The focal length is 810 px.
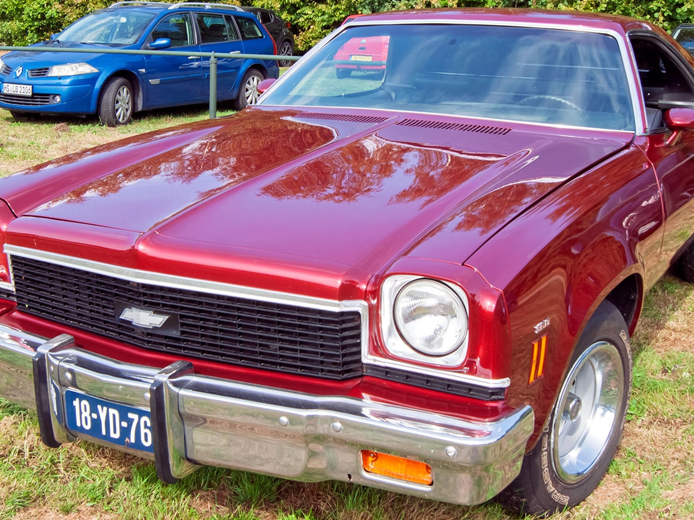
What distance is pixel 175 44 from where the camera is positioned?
35.3 ft

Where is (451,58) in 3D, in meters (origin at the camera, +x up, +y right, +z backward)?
(0.89, 0.46, -3.56)

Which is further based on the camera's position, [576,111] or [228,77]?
[228,77]

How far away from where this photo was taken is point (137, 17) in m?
10.7

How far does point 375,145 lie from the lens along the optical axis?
3.03 meters

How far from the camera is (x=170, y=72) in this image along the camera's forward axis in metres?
10.4

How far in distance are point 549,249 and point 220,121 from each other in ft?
6.52

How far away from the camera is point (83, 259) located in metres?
2.39

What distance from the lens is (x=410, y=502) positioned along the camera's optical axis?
8.70 ft

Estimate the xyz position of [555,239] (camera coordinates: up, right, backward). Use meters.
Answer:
(0.06, 0.57, -2.22)

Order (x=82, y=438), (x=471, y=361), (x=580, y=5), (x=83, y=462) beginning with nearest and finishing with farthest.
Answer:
(x=471, y=361), (x=82, y=438), (x=83, y=462), (x=580, y=5)

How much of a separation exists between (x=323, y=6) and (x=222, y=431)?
2026 centimetres

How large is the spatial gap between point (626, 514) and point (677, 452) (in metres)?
0.52

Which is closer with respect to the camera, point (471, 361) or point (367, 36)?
point (471, 361)

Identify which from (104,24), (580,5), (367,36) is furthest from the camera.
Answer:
(580,5)

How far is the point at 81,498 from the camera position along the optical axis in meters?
2.69

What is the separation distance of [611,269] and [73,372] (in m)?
1.65

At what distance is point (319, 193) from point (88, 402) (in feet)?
3.10

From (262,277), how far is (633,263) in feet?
4.27

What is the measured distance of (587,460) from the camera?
270 cm

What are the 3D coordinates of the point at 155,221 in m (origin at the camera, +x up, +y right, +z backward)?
(0.11, -0.58, -2.41)

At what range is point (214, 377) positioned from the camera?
2.28 meters

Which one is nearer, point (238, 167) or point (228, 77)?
point (238, 167)
